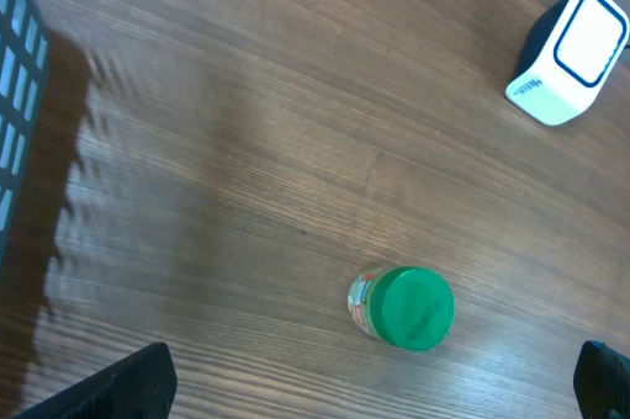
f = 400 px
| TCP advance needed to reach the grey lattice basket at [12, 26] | 6.9 in |
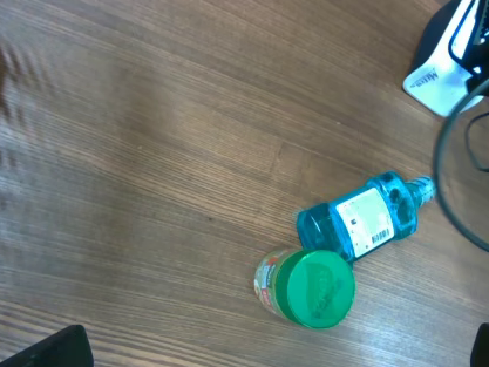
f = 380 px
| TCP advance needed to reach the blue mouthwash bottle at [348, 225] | 10.7 in |
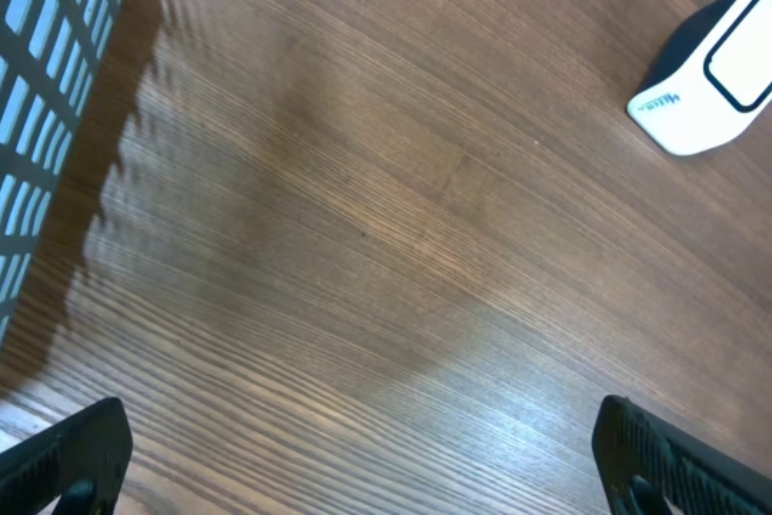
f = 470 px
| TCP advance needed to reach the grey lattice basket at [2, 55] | 4.0 in |
